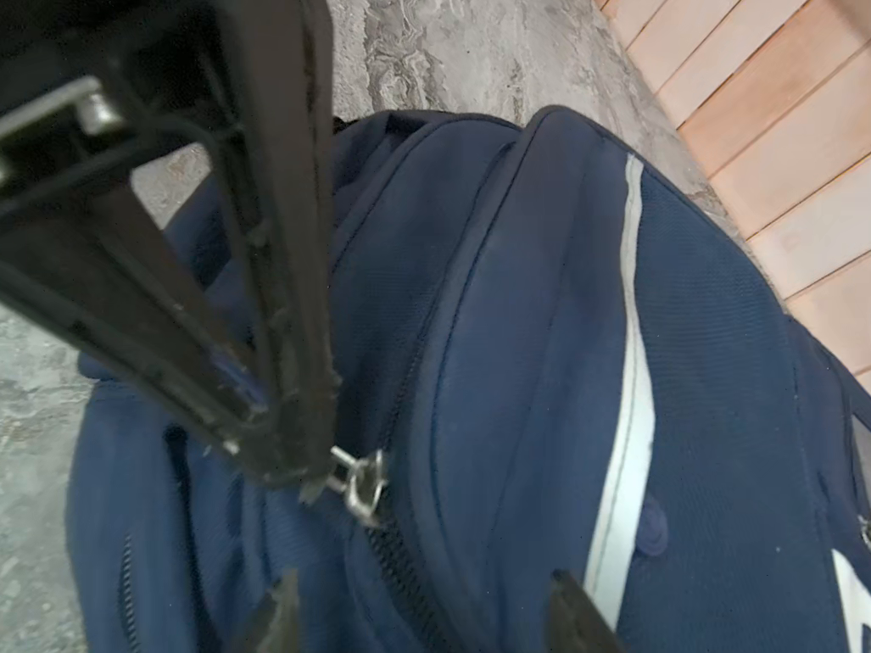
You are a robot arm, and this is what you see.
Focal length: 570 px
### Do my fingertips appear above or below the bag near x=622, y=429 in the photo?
In the photo, the fingertips are below the bag near x=622, y=429.

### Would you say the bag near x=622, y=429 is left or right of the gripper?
For alignment with the bag, the direction of travel is right.

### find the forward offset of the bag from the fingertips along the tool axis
The along-axis distance from the fingertips to the bag works out to 0.058 m.

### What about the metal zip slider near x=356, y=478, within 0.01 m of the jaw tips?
no

